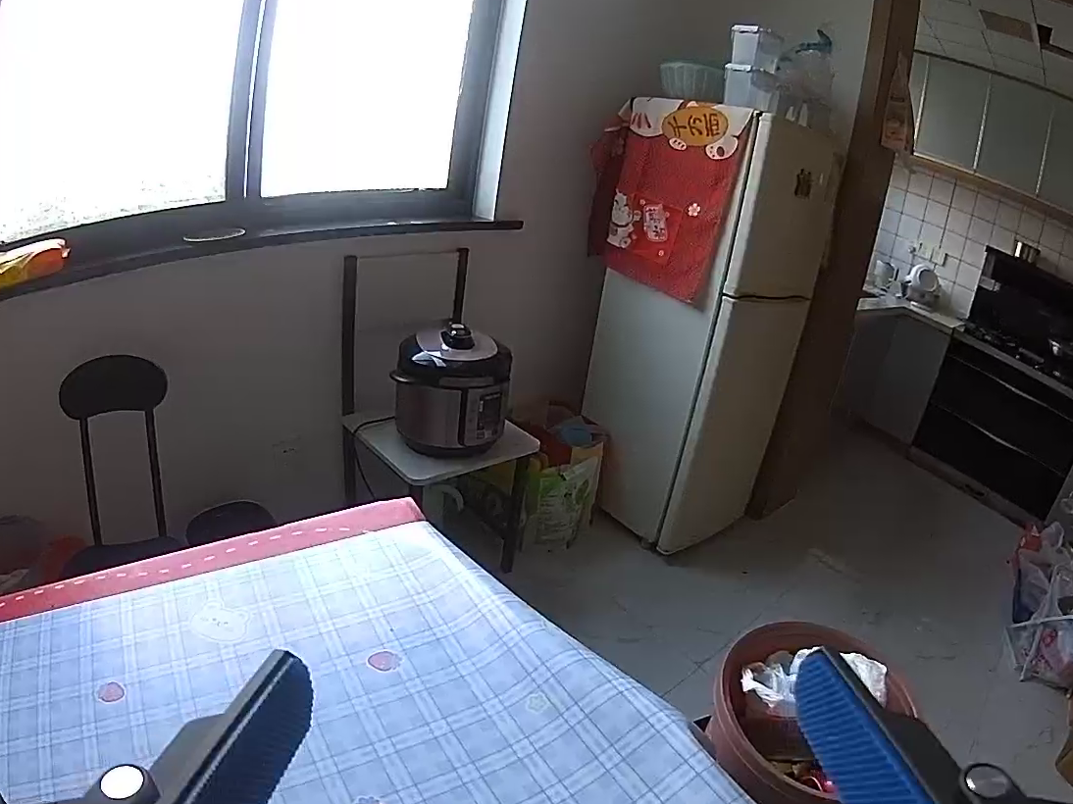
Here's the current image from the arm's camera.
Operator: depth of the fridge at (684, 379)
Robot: About 65.2 inches
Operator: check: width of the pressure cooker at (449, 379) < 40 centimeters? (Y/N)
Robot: Y
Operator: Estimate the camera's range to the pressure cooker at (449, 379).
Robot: About 50.9 inches
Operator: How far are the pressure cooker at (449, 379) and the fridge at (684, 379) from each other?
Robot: About 27.5 inches
